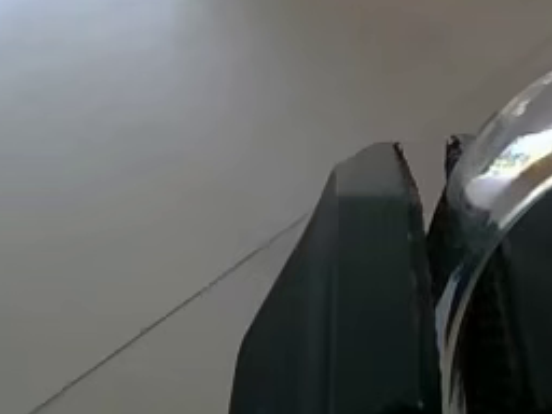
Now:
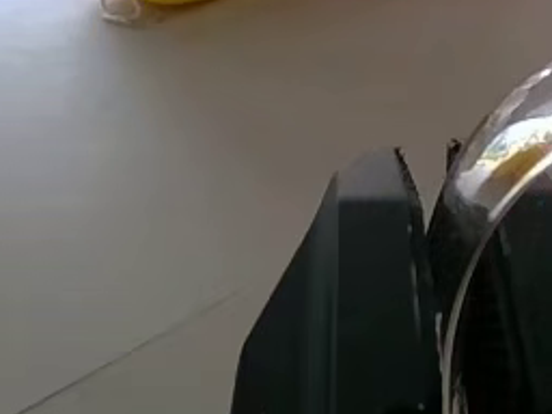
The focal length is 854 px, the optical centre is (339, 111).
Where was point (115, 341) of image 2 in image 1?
[296, 229]
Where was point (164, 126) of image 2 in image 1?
[283, 29]
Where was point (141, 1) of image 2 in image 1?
out of view
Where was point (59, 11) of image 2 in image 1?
out of view
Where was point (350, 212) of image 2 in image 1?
on the gripper
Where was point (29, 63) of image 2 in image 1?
out of view
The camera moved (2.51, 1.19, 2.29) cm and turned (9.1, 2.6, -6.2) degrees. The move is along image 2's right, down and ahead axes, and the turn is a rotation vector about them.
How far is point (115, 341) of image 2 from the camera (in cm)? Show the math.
Same point in image 1: (296, 229)
Lens distortion: small
Without the rotation = (296, 229) rotated by (-9.1, -2.6, 6.2) degrees = (234, 364)
Shift in x = 234 - 115 = 119 px
Pixels from centre = 234 - 339 = -105 px
Depth = (focal length · move right - pixels from centre · move ahead) / shift = (854 · 2.51 - (-105) · 2.29) / 119 = (2143.54 - (-240.45)) / 119 = 2383.99 / 119 = 20.0 cm
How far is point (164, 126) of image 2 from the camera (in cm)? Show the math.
Same point in image 1: (283, 29)
Lens distortion: small
Without the rotation = (283, 29) rotated by (-9.1, -2.6, 6.2) degrees = (246, 157)
Shift in x = 246 - 164 = 82 px
Pixels from centre = 246 - 339 = -93 px
Depth = (focal length · move right - pixels from centre · move ahead) / shift = (854 · 2.51 - (-93) · 2.29) / 82 = (2143.54 - (-212.97)) / 82 = 2356.51 / 82 = 28.7 cm
